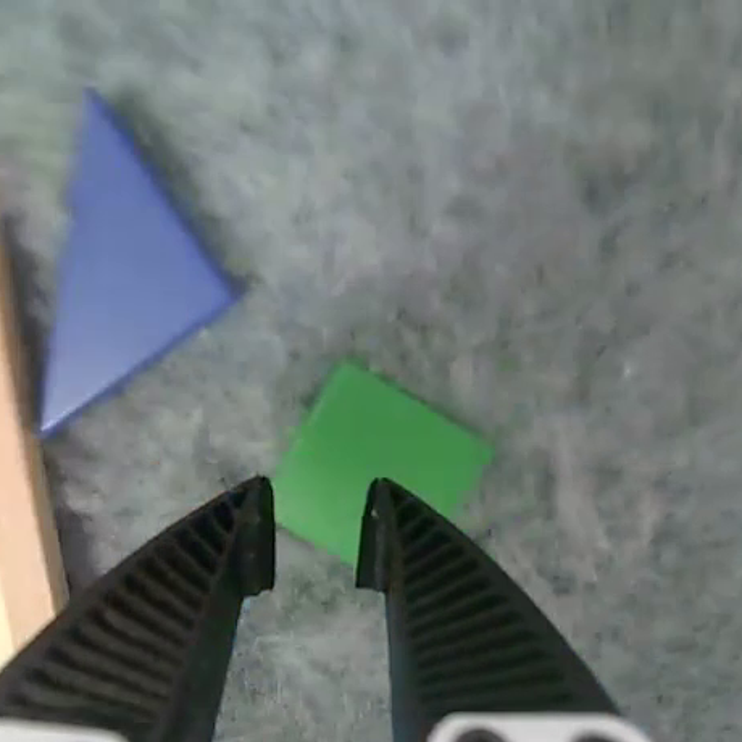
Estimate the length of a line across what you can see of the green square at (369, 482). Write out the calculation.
True span ~ 3.6 cm
Endpoints: (327, 551), (420, 402)
Apparent span = sqrt((420 - 327)**2 + (551 - 402)**2) = 176 px
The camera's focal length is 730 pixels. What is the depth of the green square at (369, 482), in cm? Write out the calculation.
Distance from the camera = focal length * true span / apparent span = 730 * 3.6 / 176 = 14.9 cm
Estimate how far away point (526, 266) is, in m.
0.151
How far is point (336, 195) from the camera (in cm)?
14.9
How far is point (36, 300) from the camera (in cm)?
15.1
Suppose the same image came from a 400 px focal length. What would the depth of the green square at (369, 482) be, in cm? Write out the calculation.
Distance from the camera = focal length * true span / apparent span = 400 * 3.6 / 176 = 8.2 cm
